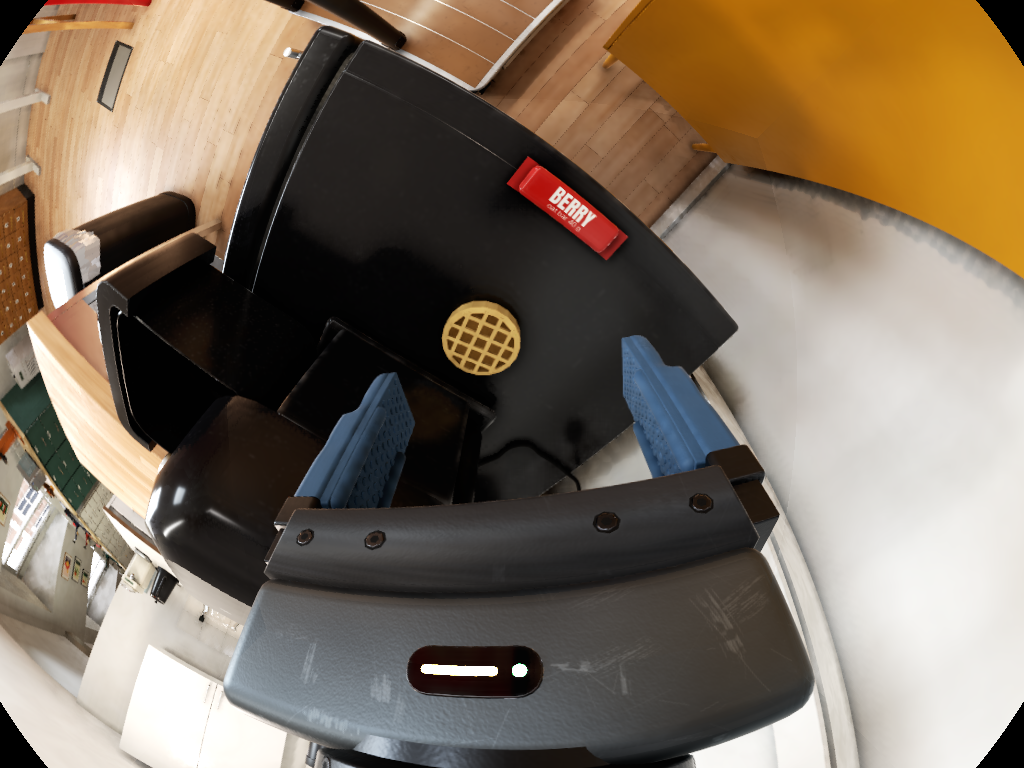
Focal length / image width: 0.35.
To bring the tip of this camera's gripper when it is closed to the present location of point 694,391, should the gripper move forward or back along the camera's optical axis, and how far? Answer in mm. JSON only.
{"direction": "back", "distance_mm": 52}

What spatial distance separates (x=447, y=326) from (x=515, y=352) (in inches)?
3.04

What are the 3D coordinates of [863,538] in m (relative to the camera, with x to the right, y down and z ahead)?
(0.394, 0.173, 0.243)

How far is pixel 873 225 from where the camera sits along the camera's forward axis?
1.172 ft

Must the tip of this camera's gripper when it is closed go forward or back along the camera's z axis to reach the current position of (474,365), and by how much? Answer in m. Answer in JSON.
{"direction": "forward", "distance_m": 0.248}

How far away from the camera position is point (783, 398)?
0.44 m

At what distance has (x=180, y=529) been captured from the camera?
151 millimetres

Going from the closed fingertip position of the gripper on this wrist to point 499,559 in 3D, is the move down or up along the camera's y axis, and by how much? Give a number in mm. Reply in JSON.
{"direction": "down", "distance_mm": 30}

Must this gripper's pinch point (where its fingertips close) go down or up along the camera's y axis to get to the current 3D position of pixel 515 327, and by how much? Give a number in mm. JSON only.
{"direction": "up", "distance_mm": 58}

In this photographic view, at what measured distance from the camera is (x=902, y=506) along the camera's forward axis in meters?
0.21

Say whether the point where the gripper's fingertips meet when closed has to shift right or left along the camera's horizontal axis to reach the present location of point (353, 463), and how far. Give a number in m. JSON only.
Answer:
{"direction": "left", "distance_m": 0.048}

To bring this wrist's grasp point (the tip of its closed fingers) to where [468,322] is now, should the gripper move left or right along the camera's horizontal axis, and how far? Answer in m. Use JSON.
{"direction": "left", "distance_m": 0.045}

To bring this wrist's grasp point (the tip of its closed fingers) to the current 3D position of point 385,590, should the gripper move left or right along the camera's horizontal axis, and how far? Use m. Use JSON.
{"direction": "left", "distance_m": 0.022}

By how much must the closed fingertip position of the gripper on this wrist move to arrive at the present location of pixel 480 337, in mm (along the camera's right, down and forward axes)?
(-33, -48, 222)

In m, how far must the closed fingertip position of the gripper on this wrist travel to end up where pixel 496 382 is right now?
0.28

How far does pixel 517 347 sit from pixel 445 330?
0.08 meters

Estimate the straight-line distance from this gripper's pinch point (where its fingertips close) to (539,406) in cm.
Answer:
30.4

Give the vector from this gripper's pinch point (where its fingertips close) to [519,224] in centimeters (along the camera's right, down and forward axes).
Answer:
(0.7, -15.1, 17.0)

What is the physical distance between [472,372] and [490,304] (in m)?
0.08

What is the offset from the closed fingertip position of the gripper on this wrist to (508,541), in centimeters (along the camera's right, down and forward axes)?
(0.0, 2.7, -9.5)
